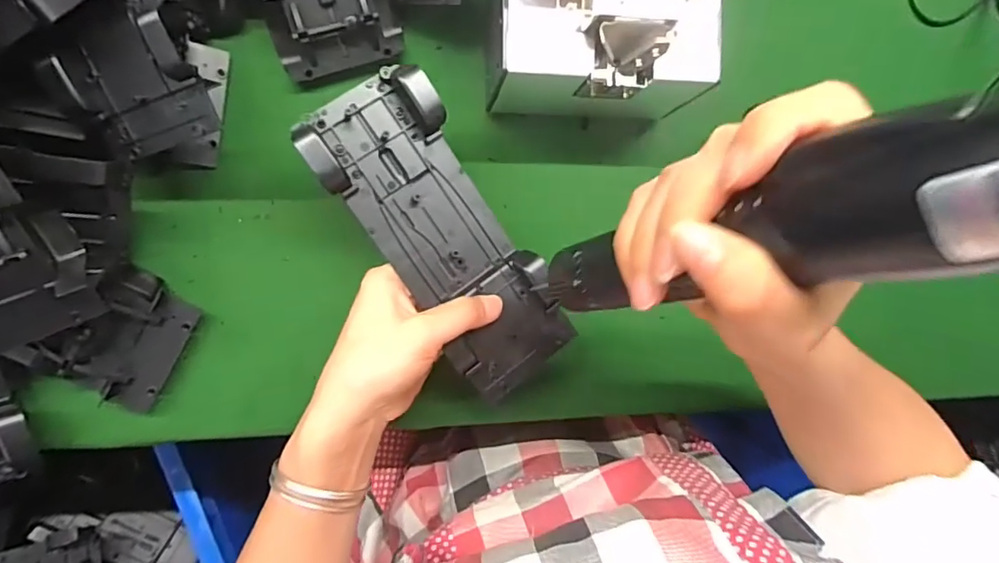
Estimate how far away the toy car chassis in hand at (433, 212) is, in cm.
30.8
